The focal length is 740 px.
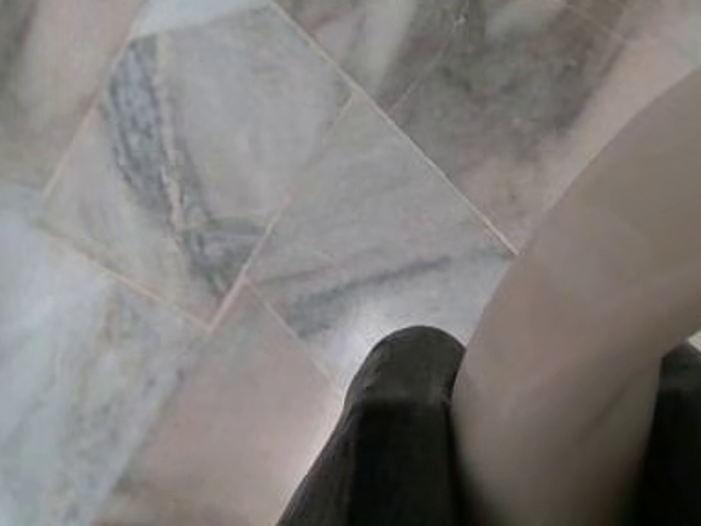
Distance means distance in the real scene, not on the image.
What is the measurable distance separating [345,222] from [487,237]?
0.440 ft

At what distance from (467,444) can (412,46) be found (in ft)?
2.313

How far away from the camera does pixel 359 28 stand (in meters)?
0.744

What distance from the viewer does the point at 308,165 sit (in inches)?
28.42

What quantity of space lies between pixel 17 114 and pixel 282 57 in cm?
27.3

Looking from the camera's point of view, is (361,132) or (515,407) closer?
(515,407)

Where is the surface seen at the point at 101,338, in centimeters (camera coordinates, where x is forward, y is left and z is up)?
(72.3, 23.3, -7.2)

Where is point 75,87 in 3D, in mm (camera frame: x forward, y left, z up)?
(782, 270, 173)

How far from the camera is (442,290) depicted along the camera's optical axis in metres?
0.675

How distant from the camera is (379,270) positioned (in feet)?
2.259

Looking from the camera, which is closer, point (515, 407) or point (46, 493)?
point (515, 407)

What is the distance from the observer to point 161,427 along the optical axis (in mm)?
694

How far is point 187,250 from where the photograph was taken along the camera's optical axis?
72.4cm

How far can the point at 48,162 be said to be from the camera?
770 millimetres

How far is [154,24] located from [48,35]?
11.1cm

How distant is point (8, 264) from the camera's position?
0.756 meters

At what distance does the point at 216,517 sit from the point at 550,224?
0.661 meters

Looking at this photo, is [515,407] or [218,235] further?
[218,235]

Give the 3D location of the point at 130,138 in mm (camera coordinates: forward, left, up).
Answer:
(759, 212, 120)

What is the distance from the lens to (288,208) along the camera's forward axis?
0.716 m
